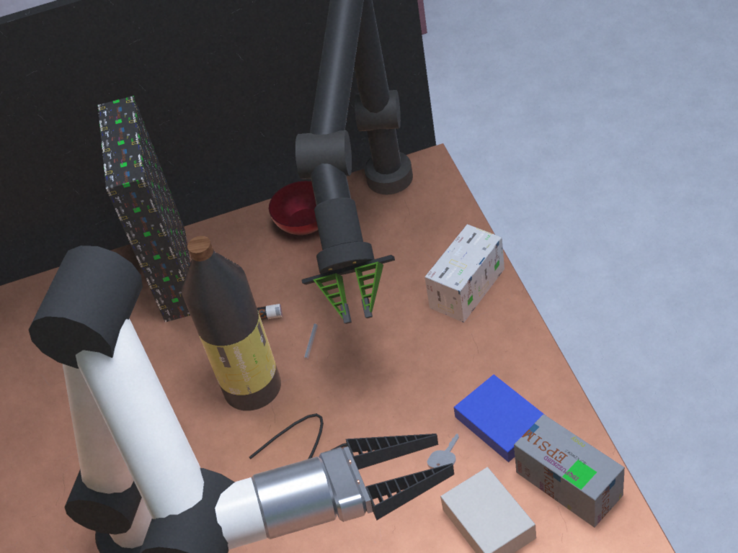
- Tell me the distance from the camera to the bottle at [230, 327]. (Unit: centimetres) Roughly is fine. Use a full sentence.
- Seen from the camera, the bottle at [230, 327] lies at a depth of 148 centimetres.
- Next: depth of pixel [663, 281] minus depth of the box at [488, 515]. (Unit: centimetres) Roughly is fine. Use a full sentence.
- The range offset of pixel [663, 281] beyond the box at [488, 515] is 109 centimetres.
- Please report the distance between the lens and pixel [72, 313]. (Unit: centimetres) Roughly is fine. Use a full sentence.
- The estimated depth of pixel [72, 313] from the camera is 105 centimetres.
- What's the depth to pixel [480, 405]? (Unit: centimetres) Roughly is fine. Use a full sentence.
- The z-distance from the camera to pixel [480, 405] is 154 centimetres.
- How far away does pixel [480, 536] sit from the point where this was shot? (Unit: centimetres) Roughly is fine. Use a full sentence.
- From where the picture was taken, pixel [480, 536] is about 139 centimetres away.
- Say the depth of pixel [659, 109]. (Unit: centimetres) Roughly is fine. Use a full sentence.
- Relative to the camera, pixel [659, 109] sits at a depth of 288 centimetres.
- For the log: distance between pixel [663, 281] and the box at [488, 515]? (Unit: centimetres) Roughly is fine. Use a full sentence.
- The 3D distance between pixel [663, 281] and the box at [488, 515] comes to 124 centimetres.
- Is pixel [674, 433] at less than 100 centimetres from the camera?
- nope
